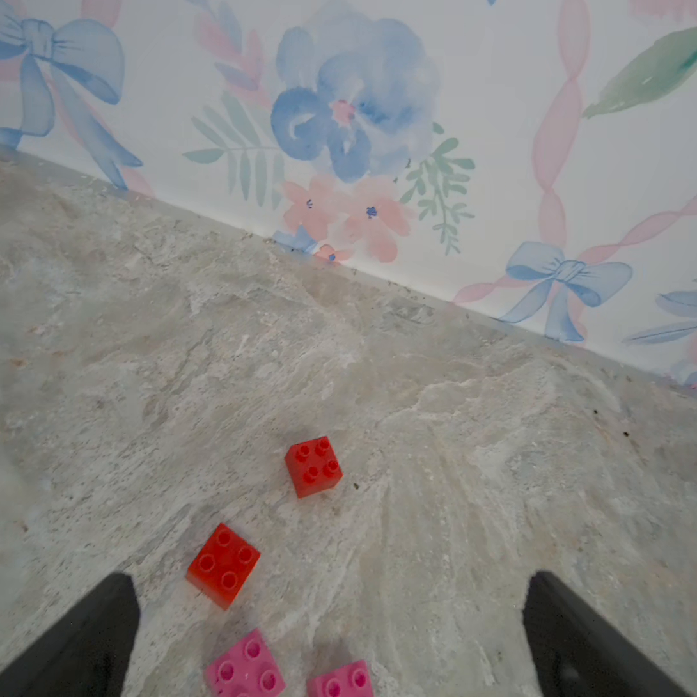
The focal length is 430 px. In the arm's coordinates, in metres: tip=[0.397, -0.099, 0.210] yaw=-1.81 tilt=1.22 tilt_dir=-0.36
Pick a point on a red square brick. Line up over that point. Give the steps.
Red square brick: at (222, 565)
Where the gripper would land: (220, 681)
Error right in the picture ≈ -0.007 m
Error up in the picture ≈ 0.052 m
Picture right, in the arm's axes = (cos(yaw), sin(yaw)) = (cos(-1.81), sin(-1.81)) = (-0.237, -0.972)
Picture up, in the arm's axes = (-sin(yaw), cos(yaw)) = (0.972, -0.237)
Move = error right * picture right + error up * picture up = -0.007 * (-0.237, -0.972) + 0.052 * (0.972, -0.237) = (0.052, -0.006) m
Target = tip + move = (0.397, -0.099) + (0.052, -0.006) = (0.449, -0.105) m
Length of the move = sqrt(0.052^2 + (-0.006)^2) = 0.052 m
Already lined up (within 0.02 m)? 0.052 >= 0.02, so no
